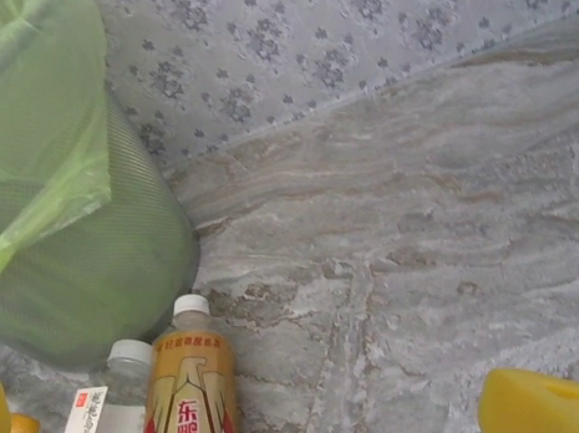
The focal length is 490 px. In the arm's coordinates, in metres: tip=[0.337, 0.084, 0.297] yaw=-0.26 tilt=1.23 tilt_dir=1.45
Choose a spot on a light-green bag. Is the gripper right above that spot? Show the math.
Light-green bag: pixel (8, 209)
Spot straight below the gripper: below the picture
Offset right in the picture: about -0.170 m
Offset up in the picture: about 0.164 m
Picture right, in the arm's axes = (cos(yaw), sin(yaw)) = (cos(-0.26), sin(-0.26)) = (0.966, -0.257)
Picture up, in the arm's axes = (-sin(yaw), cos(yaw)) = (0.257, 0.966)
Move = offset right * picture right + offset up * picture up = -0.170 * (0.966, -0.257) + 0.164 * (0.257, 0.966) = (-0.122, 0.202) m
Goal = tip + move = (0.337, 0.084) + (-0.122, 0.202) = (0.215, 0.286) m
Distance to move = sqrt((-0.122)^2 + 0.202^2) = 0.236 m
Lined up (within 0.02 m)? 0.236 >= 0.02, so no
